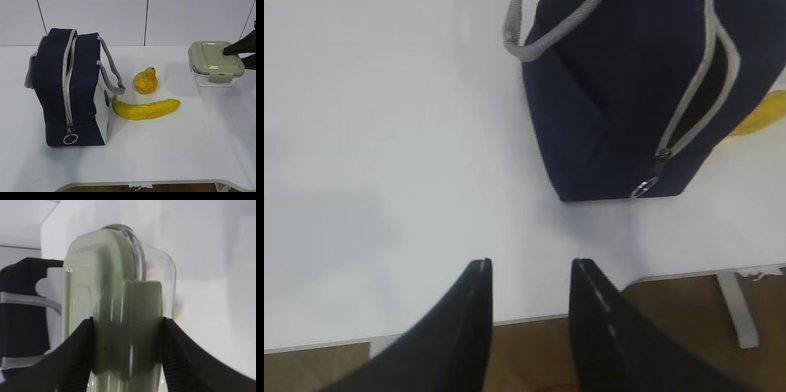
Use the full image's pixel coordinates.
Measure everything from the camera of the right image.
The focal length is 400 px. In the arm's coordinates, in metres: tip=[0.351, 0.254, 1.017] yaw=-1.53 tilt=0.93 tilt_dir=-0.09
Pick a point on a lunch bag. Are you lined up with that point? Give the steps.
Lunch bag: at (639, 90)
Going straight down, the gripper lands at: (473, 378)
Error right in the image ≈ 0.096 m
Error up in the image ≈ 0.180 m
Image right, in the arm's axes = (cos(yaw), sin(yaw)) = (cos(-1.53), sin(-1.53)) = (0.041, -0.999)
Image up, in the arm's axes = (-sin(yaw), cos(yaw)) = (0.999, 0.041)
Move = error right · image right + error up · image up = 0.096 · (0.041, -0.999) + 0.180 · (0.999, 0.041) = (0.184, -0.089) m
Target = tip + move = (0.351, 0.254) + (0.184, -0.089) = (0.535, 0.165) m
Distance to move = √(0.184² + (-0.089)²) = 0.204 m
Lined up (within 0.02 m)? 0.204 ≥ 0.02, so no
